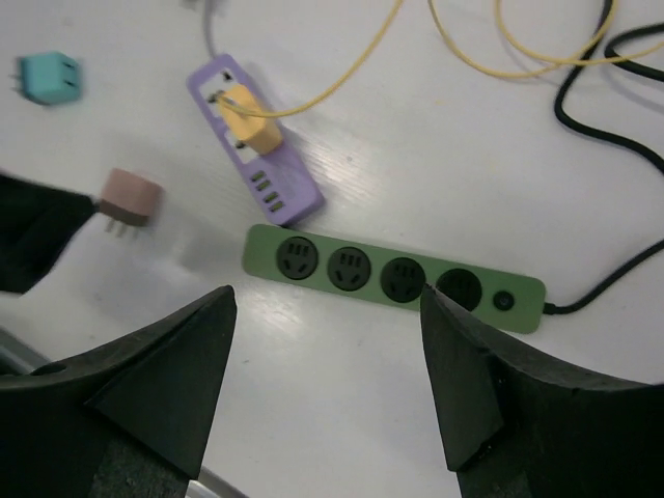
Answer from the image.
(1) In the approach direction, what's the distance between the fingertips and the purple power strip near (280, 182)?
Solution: 0.183 meters
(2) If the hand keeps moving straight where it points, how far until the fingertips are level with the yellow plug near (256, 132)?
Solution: 0.180 meters
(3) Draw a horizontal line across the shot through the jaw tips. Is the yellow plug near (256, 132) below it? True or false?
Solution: False
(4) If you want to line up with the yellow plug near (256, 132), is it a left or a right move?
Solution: Left
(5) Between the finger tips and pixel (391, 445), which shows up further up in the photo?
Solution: The finger tips
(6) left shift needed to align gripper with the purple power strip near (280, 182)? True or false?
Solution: True
